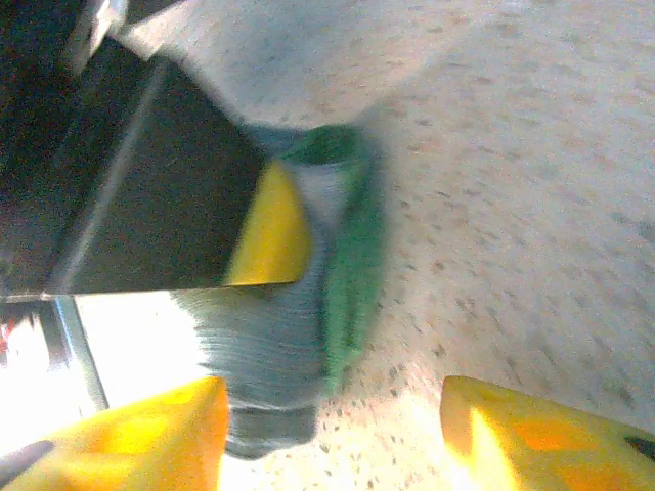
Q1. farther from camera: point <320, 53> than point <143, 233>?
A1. Yep.

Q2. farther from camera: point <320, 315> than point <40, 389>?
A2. Nope.

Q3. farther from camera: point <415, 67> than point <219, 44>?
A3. Nope.

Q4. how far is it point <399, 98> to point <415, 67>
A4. Going straight from point <399, 98> to point <415, 67> covers 0.011 m.

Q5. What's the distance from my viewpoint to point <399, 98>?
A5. The camera depth at point <399, 98> is 0.133 m.

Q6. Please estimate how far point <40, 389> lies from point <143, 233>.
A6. The actual distance between point <40, 389> and point <143, 233> is close to 0.317 m.

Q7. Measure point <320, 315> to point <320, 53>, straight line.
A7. The estimated distance from point <320, 53> to point <320, 315> is 0.101 m.

